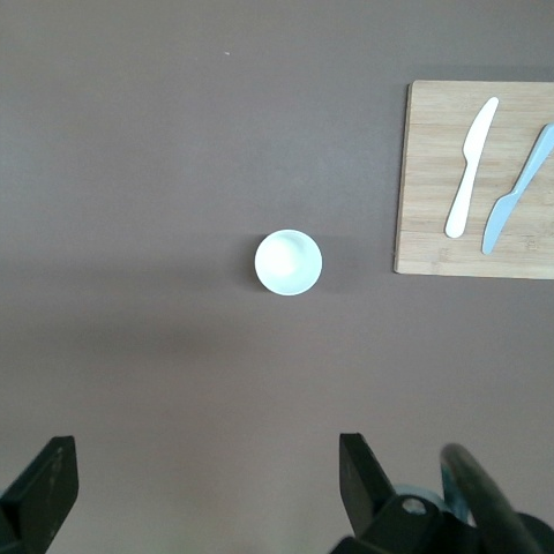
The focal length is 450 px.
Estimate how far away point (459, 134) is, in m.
0.550
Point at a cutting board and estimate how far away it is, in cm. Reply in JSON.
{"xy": [511, 242], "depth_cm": 56.6}
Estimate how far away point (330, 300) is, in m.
0.601
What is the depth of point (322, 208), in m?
0.584
